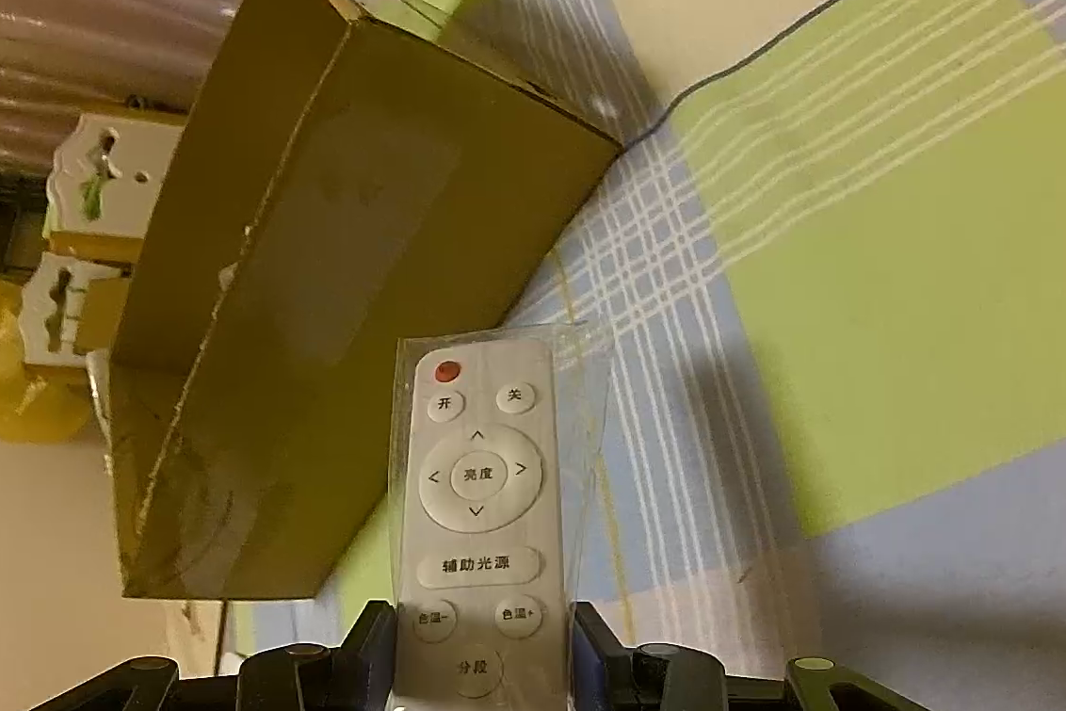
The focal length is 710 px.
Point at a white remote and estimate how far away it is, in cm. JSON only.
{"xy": [480, 660], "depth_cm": 13.4}
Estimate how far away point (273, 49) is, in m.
0.360
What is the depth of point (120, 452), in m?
0.425
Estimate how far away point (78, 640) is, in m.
1.469
